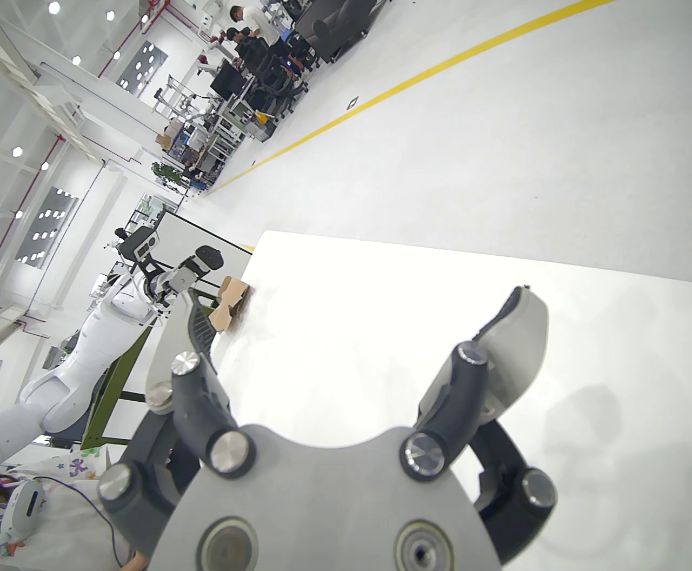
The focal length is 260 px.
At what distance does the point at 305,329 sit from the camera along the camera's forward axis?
485mm

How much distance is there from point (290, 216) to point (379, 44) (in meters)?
2.115

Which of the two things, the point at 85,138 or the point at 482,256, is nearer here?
the point at 482,256

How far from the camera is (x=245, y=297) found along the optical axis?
2.459 ft

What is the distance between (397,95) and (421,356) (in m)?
2.126

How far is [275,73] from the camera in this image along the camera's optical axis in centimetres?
353.2

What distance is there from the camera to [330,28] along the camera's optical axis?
287.1cm

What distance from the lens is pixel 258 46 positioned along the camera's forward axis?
3.317 metres

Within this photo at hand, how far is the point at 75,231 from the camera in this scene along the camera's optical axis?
15.726ft

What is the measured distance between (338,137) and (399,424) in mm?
2419

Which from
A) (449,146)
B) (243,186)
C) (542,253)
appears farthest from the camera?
(243,186)

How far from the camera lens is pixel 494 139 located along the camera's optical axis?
112.4cm

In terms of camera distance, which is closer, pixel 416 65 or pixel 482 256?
pixel 482 256

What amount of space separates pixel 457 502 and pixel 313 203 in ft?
6.983

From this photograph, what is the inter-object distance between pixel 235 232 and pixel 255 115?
1940 mm

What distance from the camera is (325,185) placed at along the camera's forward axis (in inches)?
82.22

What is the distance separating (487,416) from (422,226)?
47.85 inches

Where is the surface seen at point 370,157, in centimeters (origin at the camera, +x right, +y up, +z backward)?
(19.6, 76.9, -179.3)

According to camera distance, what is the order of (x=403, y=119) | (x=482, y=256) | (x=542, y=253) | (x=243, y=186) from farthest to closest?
(x=243, y=186) → (x=403, y=119) → (x=542, y=253) → (x=482, y=256)

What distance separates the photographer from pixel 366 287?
0.412 metres

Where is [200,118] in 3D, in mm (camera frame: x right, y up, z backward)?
(-2511, 2652, -4481)

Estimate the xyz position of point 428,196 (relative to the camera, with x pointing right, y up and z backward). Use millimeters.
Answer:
(423, 357, -1270)

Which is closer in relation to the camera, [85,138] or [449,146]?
[449,146]
